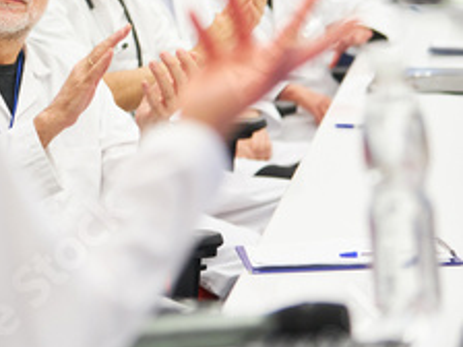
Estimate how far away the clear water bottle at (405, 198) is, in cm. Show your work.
Edges: (385, 43), (409, 318)
Physical size: about 30.1 cm
Apparent size = sqrt((409 - 385)^2 + (318 - 43)^2) = 276 px
Focal length: about 2360 px
Depth = focal length * physical size / apparent size = 2360 * 30.1 / 276 = 257.4 cm
